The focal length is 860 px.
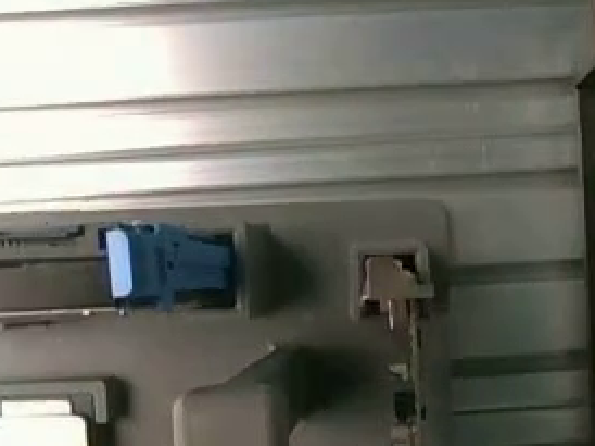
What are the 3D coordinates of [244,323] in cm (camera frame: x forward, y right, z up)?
(37.2, -2.2, -4.3)

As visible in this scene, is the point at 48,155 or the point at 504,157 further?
the point at 48,155

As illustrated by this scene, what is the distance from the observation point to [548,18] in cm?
36.8

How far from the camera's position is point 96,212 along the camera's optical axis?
0.389 metres

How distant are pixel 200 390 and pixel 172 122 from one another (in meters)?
0.179

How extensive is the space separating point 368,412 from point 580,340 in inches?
3.86

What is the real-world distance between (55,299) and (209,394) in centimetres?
4.6

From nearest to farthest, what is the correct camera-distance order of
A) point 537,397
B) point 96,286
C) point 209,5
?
point 96,286 < point 537,397 < point 209,5

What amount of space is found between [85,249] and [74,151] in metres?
0.175

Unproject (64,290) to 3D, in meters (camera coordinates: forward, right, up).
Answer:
(0.225, -0.058, -0.017)

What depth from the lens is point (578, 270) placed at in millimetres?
360

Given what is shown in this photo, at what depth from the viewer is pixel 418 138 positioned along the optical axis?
37.3cm

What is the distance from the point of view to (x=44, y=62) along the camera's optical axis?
39.7cm

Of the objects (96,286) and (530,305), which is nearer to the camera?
(96,286)

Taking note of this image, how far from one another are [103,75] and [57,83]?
2.0 centimetres

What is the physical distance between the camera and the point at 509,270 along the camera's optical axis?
1.197ft

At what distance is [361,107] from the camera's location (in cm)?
37.7

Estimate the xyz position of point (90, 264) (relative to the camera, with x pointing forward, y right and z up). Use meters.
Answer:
(0.225, -0.051, -0.011)

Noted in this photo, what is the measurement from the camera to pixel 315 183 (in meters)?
0.378

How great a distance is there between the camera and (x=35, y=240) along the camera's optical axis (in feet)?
0.750

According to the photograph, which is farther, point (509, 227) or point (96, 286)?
point (509, 227)

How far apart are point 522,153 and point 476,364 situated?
94 millimetres

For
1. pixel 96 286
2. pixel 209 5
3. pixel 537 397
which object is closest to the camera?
pixel 96 286
